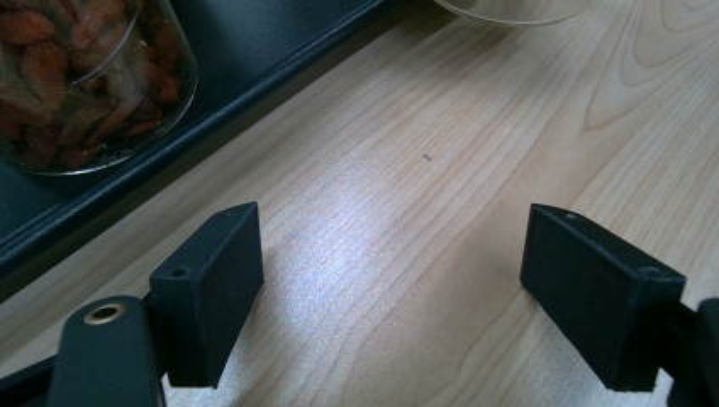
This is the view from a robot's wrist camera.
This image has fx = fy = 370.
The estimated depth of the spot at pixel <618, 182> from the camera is 11.8 cm.
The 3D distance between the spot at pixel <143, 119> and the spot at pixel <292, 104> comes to 5.0 cm.
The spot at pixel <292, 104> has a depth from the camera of 13.5 cm.
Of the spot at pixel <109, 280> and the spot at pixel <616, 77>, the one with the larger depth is the spot at pixel <616, 77>.
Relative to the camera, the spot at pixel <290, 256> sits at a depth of 10.7 cm.
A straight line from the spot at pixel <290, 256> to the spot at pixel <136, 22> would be 7.3 cm long.
